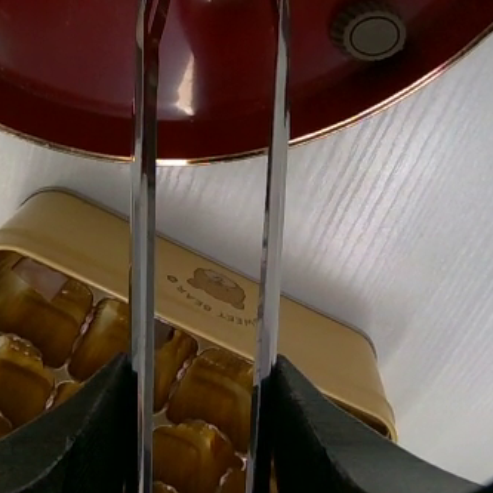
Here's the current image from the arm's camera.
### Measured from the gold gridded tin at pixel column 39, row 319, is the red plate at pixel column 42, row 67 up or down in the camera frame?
up

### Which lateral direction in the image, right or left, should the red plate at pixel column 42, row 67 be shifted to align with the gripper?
right

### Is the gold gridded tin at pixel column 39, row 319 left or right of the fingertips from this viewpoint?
left

